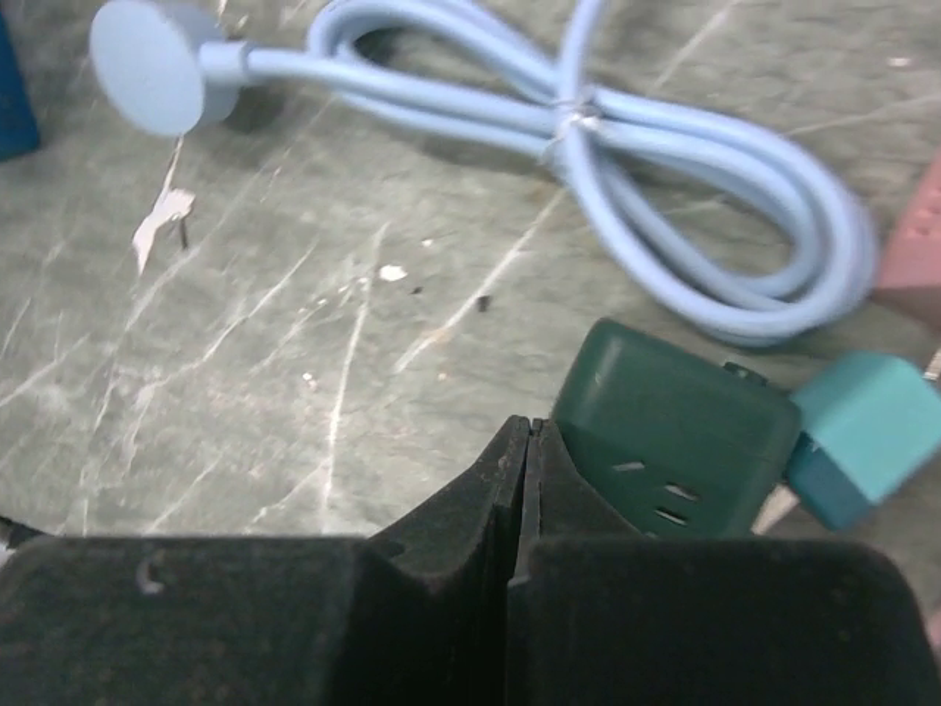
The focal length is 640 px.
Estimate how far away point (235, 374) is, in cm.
21.8
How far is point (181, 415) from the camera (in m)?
0.221
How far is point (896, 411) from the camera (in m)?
0.163
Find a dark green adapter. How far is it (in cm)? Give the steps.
Location: (678, 427)
Endpoints: (559, 395), (777, 483)
Apparent size = sqrt((777 - 559)^2 + (483 - 395)^2) = 235 px
True size ≈ 5.3 cm
Depth = focal length * true size / apparent size = 640 * 5.3 / 235 = 14.4 cm
